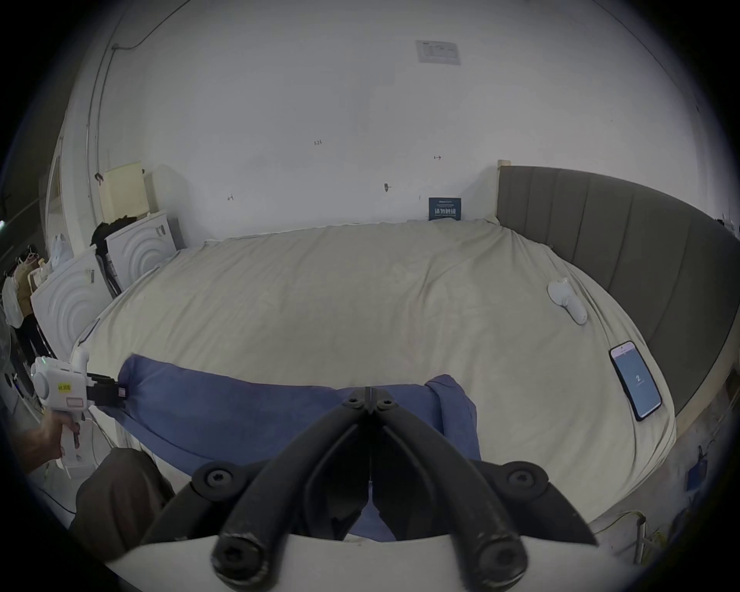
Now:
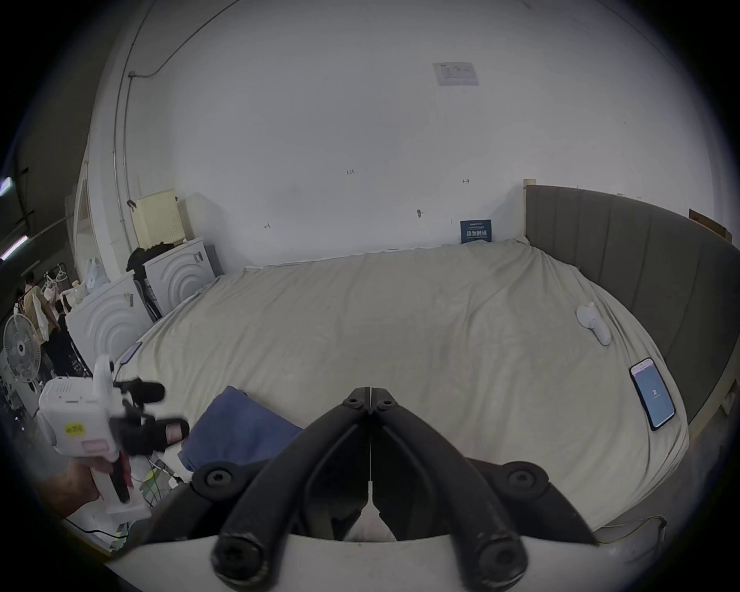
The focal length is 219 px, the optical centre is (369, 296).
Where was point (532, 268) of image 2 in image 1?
[501, 244]
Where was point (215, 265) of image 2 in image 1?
[177, 239]
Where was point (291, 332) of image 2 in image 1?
[236, 299]
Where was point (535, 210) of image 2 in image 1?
[508, 190]
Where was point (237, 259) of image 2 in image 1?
[200, 233]
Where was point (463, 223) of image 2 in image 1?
[431, 200]
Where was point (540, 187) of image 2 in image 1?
[514, 168]
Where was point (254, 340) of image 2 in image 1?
[200, 308]
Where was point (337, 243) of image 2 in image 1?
[300, 216]
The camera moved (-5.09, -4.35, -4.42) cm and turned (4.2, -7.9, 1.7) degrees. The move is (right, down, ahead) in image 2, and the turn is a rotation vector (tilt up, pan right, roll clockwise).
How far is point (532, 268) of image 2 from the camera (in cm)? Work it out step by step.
Same point in image 1: (501, 244)
Lens distortion: too large to triangulate
Depth by eye ≈ 61.5 cm
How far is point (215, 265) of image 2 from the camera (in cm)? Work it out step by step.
Same point in image 1: (177, 239)
Lens distortion: too large to triangulate
Depth by eye ≈ 158.5 cm
